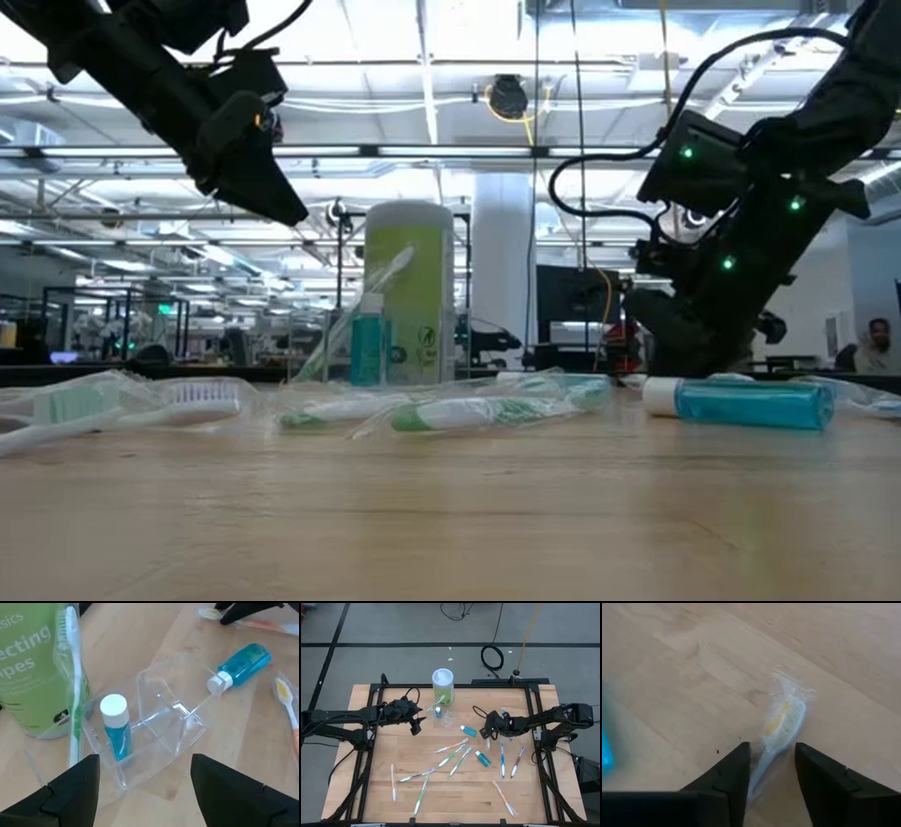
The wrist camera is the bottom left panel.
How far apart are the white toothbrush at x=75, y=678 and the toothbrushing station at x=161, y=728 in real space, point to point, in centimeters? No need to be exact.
~13 centimeters
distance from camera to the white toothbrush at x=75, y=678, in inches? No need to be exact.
~8 inches
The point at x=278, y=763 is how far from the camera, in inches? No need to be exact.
~11 inches
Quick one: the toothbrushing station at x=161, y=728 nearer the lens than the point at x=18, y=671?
no
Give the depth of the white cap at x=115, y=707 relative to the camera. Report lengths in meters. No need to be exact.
~0.20 meters
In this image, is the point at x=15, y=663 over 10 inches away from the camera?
no
